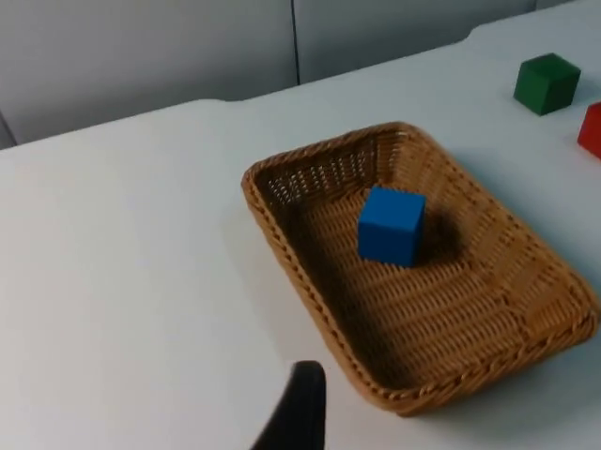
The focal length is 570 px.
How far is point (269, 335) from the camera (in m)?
0.51
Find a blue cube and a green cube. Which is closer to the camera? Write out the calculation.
Blue cube: pixel (392, 226), depth ≈ 50.4 cm
Green cube: pixel (547, 83), depth ≈ 68.2 cm
Depths: 50.4 < 68.2
Answer: blue cube
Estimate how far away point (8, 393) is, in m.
0.49
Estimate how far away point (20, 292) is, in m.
0.57
